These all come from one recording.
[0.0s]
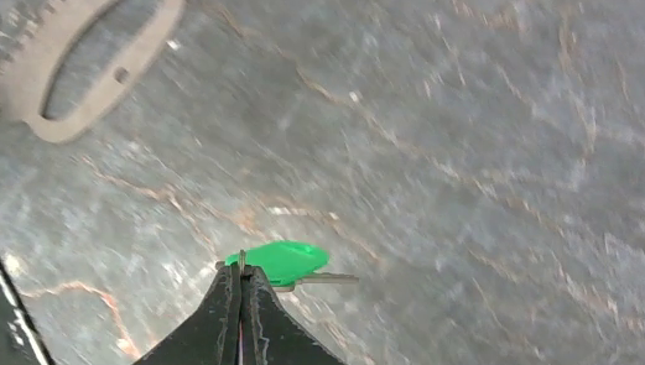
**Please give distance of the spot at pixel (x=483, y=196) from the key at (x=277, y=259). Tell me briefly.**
Around 10.5 centimeters.

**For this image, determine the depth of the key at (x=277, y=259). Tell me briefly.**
The depth is 17.0 centimeters.

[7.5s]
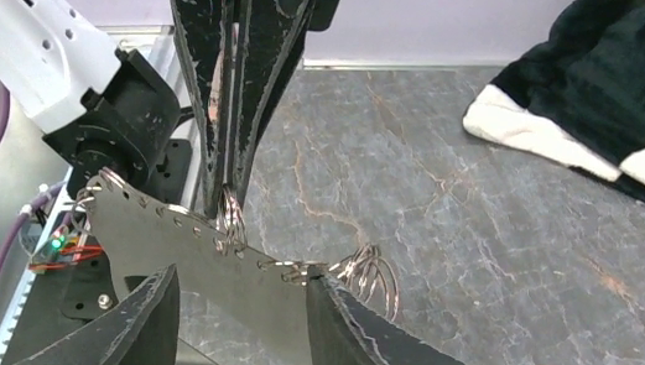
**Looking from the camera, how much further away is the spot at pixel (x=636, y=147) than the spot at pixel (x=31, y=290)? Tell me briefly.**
The spot at pixel (x=636, y=147) sits 8.7 centimeters further back.

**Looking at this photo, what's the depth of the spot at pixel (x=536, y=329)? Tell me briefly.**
The depth is 40.1 centimeters.

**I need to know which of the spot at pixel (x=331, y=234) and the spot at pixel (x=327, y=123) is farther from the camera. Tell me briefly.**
I'd go with the spot at pixel (x=327, y=123).

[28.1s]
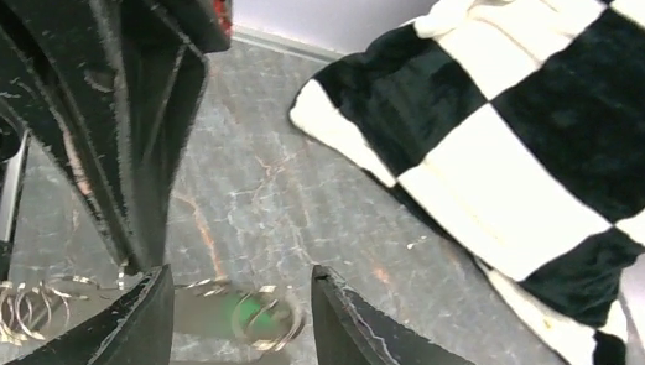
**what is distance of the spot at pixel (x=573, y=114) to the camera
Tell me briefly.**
Close to 50.3 centimeters.

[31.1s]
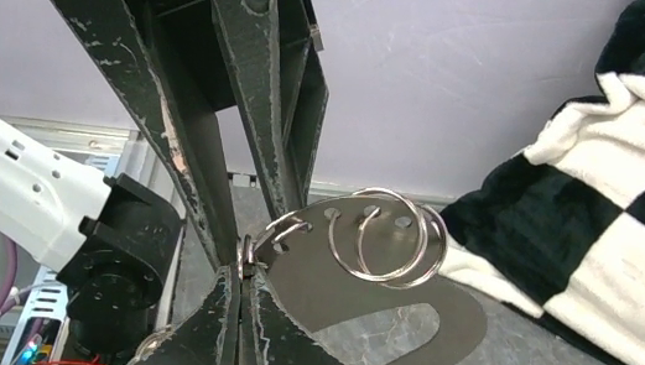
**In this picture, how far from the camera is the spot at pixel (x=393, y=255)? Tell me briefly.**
It's roughly 13.7 centimeters from the lens.

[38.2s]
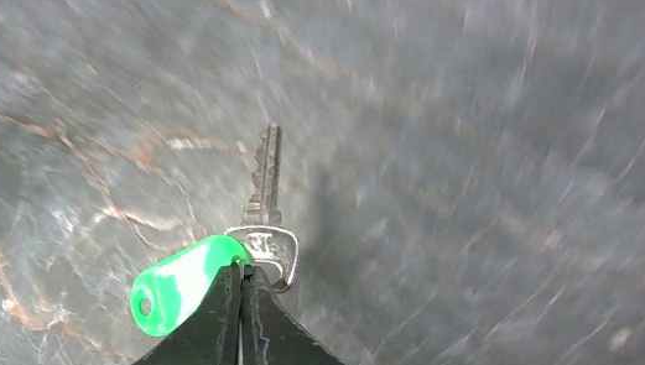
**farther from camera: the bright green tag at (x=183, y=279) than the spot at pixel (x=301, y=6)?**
no

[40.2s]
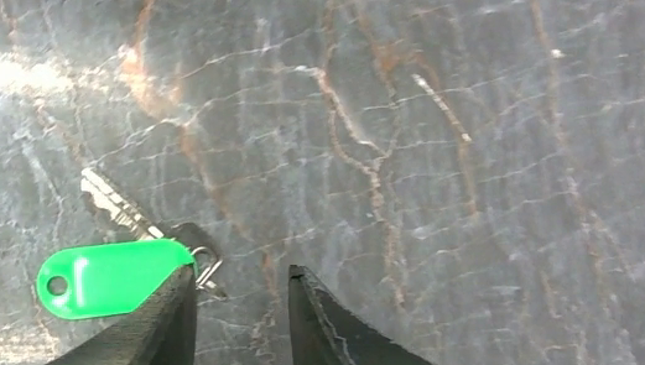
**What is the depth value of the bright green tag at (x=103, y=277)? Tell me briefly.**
15.6 centimeters or so.

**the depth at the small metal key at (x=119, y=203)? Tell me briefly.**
Estimated at 16.4 centimeters.

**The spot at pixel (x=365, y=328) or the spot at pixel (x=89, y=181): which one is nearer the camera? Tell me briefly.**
Closer: the spot at pixel (x=365, y=328)

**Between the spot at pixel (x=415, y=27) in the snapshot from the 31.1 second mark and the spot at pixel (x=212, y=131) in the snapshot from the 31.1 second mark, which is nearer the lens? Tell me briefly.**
The spot at pixel (x=212, y=131) in the snapshot from the 31.1 second mark is closest.

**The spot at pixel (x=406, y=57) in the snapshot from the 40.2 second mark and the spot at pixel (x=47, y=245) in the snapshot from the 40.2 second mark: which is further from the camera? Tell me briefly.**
The spot at pixel (x=406, y=57) in the snapshot from the 40.2 second mark, it's more distant.

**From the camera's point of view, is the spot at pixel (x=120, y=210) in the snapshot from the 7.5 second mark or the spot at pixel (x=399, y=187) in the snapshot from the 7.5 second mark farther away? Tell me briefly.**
The spot at pixel (x=399, y=187) in the snapshot from the 7.5 second mark lies farther out.

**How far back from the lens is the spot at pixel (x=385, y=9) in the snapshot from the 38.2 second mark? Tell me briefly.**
It's 20.7 centimeters away.

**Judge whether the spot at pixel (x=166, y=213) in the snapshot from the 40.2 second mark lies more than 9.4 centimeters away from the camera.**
yes

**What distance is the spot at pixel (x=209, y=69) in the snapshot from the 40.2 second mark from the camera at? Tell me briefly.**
Looks like 17.9 centimeters.

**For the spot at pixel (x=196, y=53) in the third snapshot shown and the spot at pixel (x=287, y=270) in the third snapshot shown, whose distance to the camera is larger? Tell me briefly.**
The spot at pixel (x=287, y=270) in the third snapshot shown is the farther one.

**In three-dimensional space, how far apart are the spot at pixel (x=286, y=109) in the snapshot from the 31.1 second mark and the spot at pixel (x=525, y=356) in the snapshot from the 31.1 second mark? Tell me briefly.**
They're about 44.9 centimeters apart.

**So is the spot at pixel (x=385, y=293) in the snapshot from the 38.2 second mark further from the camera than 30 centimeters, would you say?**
no

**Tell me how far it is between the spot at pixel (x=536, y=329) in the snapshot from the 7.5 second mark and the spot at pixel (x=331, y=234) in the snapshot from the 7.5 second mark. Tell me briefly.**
Around 16.6 centimeters, point to point.

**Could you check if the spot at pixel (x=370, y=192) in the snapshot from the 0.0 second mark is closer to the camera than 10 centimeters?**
no

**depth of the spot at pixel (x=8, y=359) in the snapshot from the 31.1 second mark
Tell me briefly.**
Looks like 39.5 centimeters.

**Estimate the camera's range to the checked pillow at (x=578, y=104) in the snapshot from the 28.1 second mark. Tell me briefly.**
Around 50.0 centimeters.

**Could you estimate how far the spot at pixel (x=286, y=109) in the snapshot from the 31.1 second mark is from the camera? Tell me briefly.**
I'd estimate 16.7 centimeters.

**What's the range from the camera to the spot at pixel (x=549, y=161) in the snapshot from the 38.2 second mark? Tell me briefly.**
18.8 centimeters from the camera.

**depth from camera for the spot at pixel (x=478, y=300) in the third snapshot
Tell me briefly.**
Approximately 58.1 centimeters.

